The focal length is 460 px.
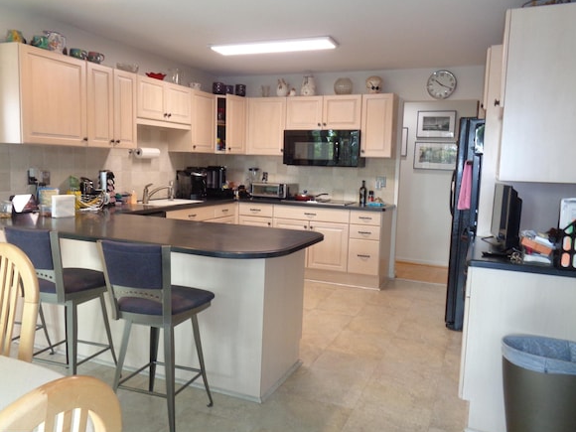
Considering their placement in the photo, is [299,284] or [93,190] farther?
[93,190]

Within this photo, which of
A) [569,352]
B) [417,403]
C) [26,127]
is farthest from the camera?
[26,127]

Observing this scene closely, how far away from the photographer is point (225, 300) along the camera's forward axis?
2.59 meters

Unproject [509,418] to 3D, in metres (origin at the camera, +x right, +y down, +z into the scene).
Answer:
(0.98, 0.89, 2.01)

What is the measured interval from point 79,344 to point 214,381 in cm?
106

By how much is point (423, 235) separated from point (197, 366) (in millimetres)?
4522

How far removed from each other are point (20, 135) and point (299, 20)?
222cm

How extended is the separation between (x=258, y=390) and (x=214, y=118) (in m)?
3.65

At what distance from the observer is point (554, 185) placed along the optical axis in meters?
3.29

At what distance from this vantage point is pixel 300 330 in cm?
305

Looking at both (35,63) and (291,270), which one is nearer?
(291,270)

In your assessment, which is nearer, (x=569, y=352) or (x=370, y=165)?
(x=569, y=352)

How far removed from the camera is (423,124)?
6256mm

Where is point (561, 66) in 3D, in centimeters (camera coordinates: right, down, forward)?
(130, -71, 218)

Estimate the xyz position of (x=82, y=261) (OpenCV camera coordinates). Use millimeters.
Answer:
(-1348, 300, 2992)

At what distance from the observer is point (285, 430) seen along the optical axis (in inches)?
90.2

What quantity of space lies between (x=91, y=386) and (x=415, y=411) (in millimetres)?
2233

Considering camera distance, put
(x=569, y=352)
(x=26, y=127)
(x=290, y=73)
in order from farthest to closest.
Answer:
(x=290, y=73), (x=26, y=127), (x=569, y=352)

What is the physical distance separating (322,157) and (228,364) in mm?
3250

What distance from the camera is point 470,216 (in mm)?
3764

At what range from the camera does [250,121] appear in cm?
576

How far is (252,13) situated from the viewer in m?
3.41

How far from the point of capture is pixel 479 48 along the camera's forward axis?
425cm
